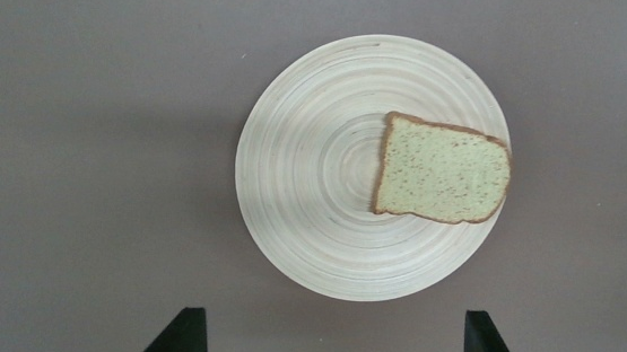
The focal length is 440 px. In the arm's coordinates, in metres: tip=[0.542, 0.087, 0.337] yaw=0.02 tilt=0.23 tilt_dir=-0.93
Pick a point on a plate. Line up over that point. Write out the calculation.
Plate: at (310, 143)
Going straight down, the gripper lands at: (314, 132)
Error right in the image ≈ -0.006 m
Error up in the image ≈ -0.012 m
Image right, in the arm's axes = (cos(yaw), sin(yaw)) = (cos(0.02), sin(0.02)) = (1.000, 0.020)
Image up, in the arm's axes = (-sin(yaw), cos(yaw)) = (-0.020, 1.000)
Move = error right * image right + error up * image up = -0.006 * (1.000, 0.020) + (-0.012) * (-0.020, 1.000) = (-0.006, -0.012) m
New position = tip + move = (0.542, 0.087) + (-0.006, -0.012) = (0.536, 0.075) m
Length of the move = sqrt((-0.006)^2 + (-0.012)^2) = 0.013 m
Lined up to begin with (within 0.02 m)? 0.013 < 0.02, so yes
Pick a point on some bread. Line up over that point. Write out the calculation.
Bread: at (443, 172)
Going straight down, the gripper lands at: (314, 132)
Error right in the image ≈ 0.136 m
Error up in the image ≈ -0.046 m
Image right, in the arm's axes = (cos(yaw), sin(yaw)) = (cos(0.02), sin(0.02)) = (1.000, 0.020)
Image up, in the arm's axes = (-sin(yaw), cos(yaw)) = (-0.020, 1.000)
Move = error right * image right + error up * image up = 0.136 * (1.000, 0.020) + (-0.046) * (-0.020, 1.000) = (0.137, -0.043) m
New position = tip + move = (0.542, 0.087) + (0.137, -0.043) = (0.679, 0.044) m
Length of the move = sqrt(0.137^2 + (-0.043)^2) = 0.144 m
Lined up to begin with (within 0.02 m)? 0.144 >= 0.02, so no
